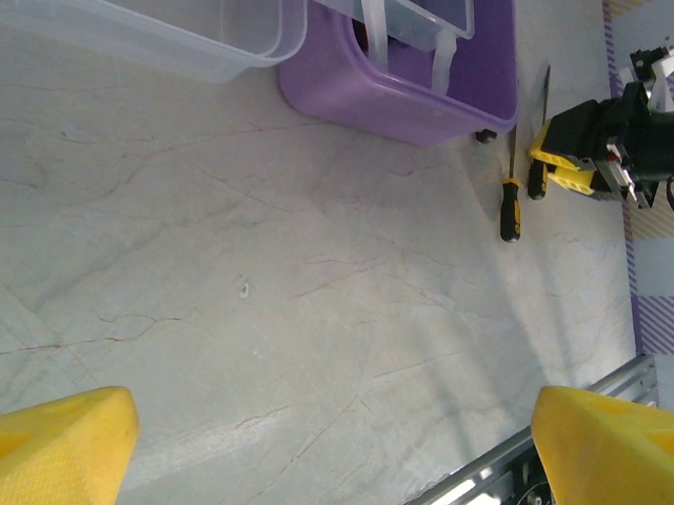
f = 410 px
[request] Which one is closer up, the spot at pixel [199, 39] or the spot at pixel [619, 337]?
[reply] The spot at pixel [199, 39] sits closer.
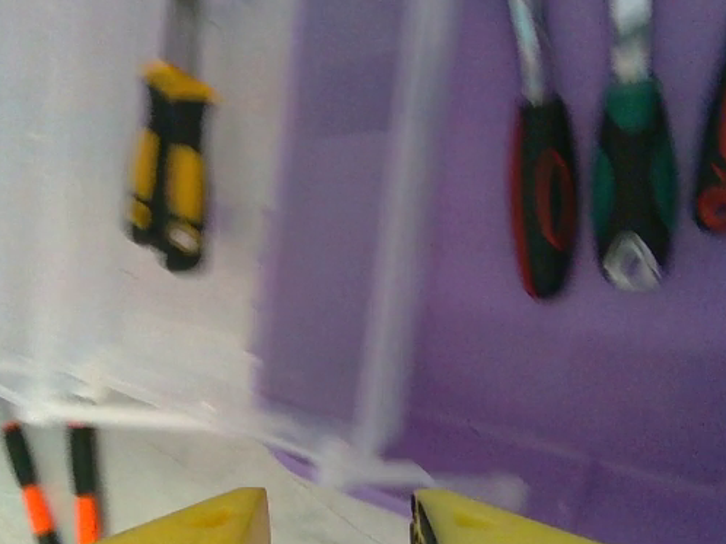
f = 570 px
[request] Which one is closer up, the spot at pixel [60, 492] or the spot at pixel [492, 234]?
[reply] The spot at pixel [492, 234] sits closer.
